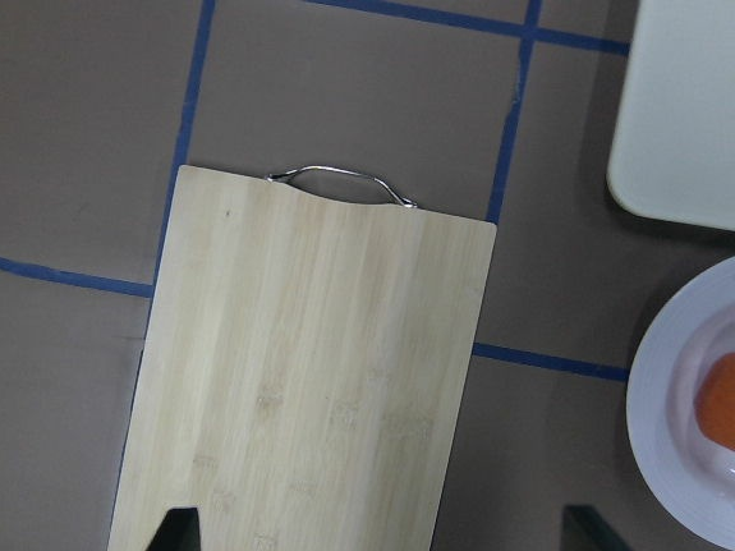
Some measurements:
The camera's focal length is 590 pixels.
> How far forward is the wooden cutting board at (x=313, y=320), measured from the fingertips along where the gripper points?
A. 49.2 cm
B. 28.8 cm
B
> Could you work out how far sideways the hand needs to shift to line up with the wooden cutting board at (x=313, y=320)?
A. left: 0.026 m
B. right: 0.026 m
A
